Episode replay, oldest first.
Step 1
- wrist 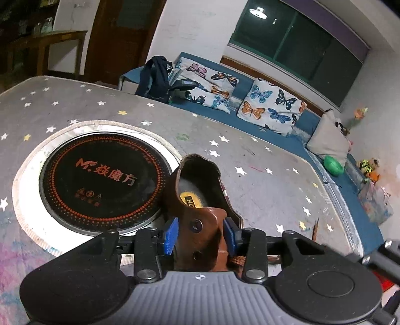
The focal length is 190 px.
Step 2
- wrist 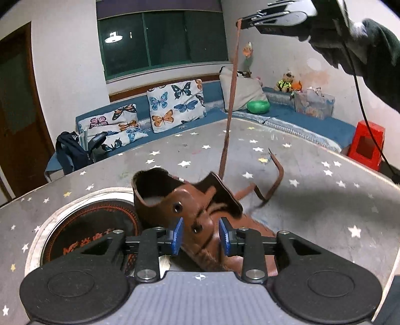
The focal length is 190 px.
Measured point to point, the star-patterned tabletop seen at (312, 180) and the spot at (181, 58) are 292.6cm apart.
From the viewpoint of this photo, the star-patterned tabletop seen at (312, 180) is 33.0cm away.
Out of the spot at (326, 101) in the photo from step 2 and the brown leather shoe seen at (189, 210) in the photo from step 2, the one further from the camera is the spot at (326, 101) in the photo from step 2.
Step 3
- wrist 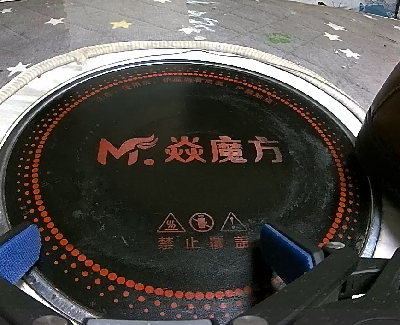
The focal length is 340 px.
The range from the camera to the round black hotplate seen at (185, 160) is 20.1cm.
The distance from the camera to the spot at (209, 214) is 17.4cm.
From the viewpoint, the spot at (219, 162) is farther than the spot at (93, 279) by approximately 6.5cm.
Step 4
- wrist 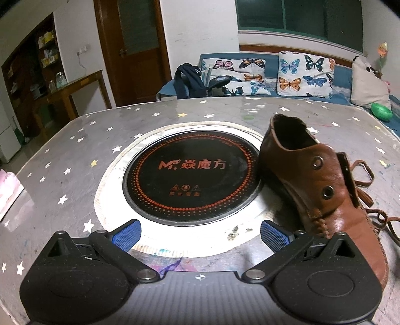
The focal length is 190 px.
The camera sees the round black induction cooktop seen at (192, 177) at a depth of 28.7cm.
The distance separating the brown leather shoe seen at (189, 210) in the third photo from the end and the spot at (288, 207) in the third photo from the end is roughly 18.6cm.
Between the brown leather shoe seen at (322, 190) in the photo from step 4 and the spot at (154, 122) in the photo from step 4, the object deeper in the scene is the spot at (154, 122) in the photo from step 4.
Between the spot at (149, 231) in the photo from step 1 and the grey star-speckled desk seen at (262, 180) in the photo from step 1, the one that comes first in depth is the spot at (149, 231) in the photo from step 1.
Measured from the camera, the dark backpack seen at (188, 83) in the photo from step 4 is 119.1cm away.
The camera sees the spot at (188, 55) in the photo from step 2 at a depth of 252.6cm.
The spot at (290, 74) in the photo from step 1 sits 211.6cm from the camera.
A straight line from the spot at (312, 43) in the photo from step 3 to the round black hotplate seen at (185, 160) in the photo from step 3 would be 23.8cm long.
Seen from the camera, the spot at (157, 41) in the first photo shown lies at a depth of 160.1cm.
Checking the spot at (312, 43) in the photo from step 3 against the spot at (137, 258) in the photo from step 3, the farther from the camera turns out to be the spot at (312, 43) in the photo from step 3.
